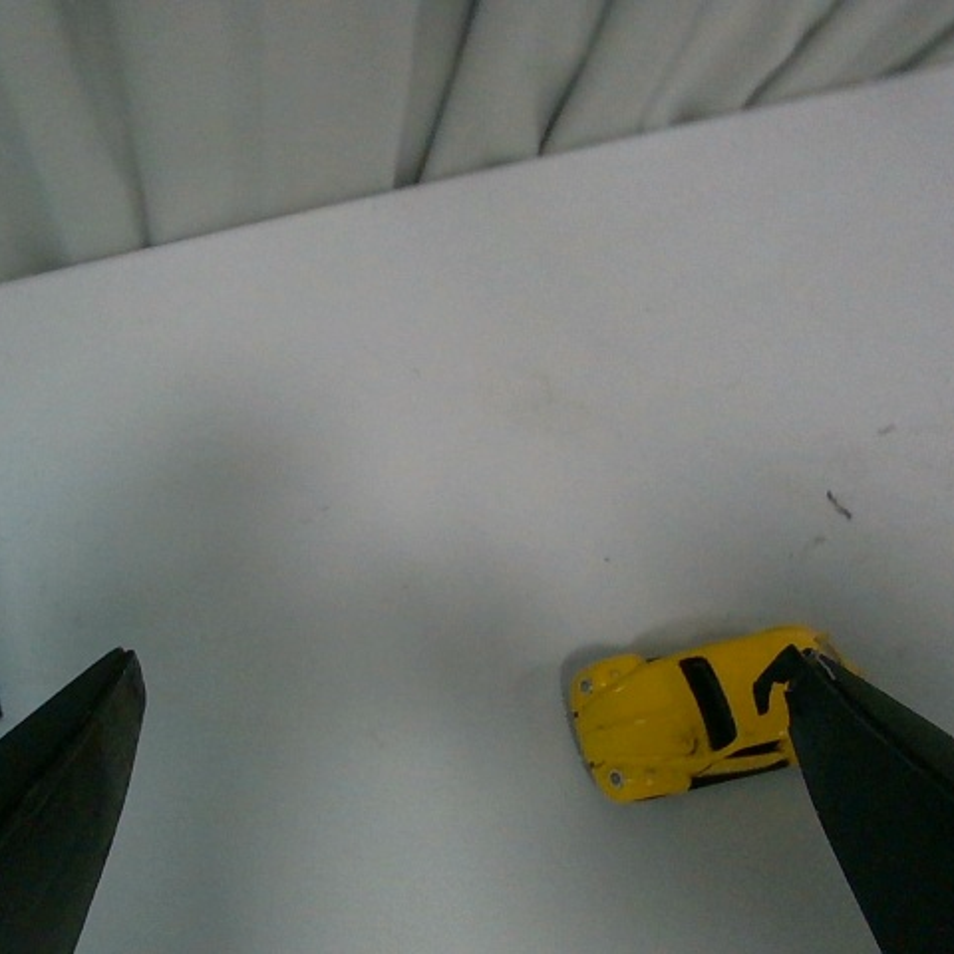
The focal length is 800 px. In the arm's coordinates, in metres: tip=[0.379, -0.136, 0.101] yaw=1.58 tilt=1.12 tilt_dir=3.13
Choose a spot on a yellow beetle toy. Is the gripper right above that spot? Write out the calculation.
Yellow beetle toy: pixel (682, 722)
Spot straight below the gripper: (369, 878)
Offset right in the image ≈ 0.099 m
Offset up in the image ≈ 0.042 m
Image right, in the arm's axes = (cos(yaw), sin(yaw)) = (cos(1.58), sin(1.58)) = (-0.009, 1.000)
Image up, in the arm's axes = (-sin(yaw), cos(yaw)) = (-1.000, -0.009)
Move = offset right * image right + offset up * image up = 0.099 * (-0.009, 1.000) + 0.042 * (-1.000, -0.009) = (-0.043, 0.099) m
Goal = tip + move = (0.379, -0.136) + (-0.043, 0.099) = (0.336, -0.037) m
Length of the move = sqrt((-0.043)^2 + 0.099^2) = 0.108 m
Lined up (within 0.02 m)? 0.108 >= 0.02, so no
